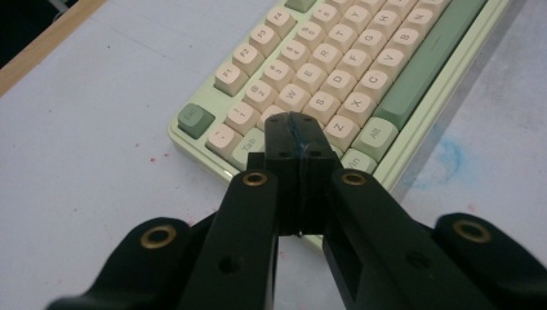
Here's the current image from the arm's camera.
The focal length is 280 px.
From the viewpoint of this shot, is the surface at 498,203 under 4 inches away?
Nope
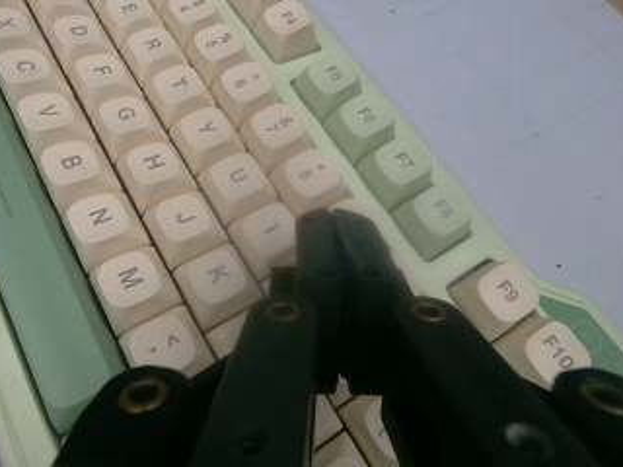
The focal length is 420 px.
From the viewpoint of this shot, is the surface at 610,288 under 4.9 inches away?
Nope
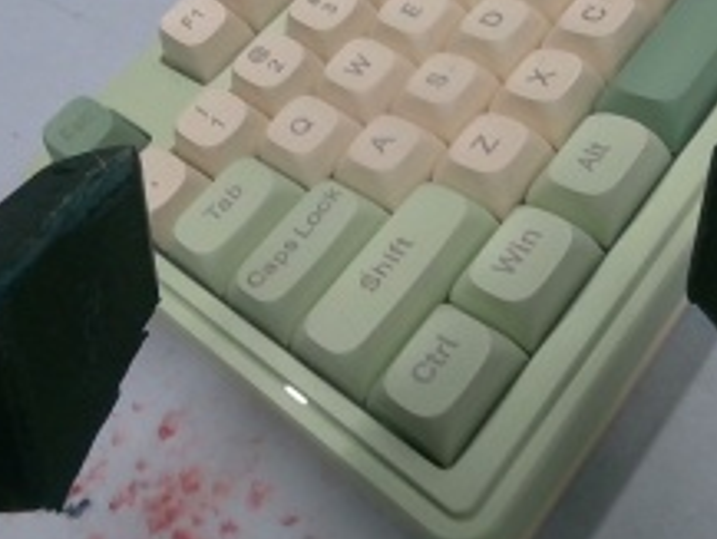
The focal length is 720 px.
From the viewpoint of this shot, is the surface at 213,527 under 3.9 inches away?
Nope
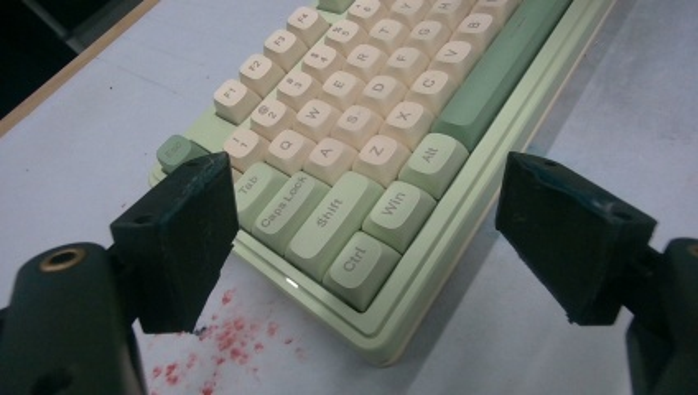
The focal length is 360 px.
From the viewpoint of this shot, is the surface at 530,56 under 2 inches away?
Nope
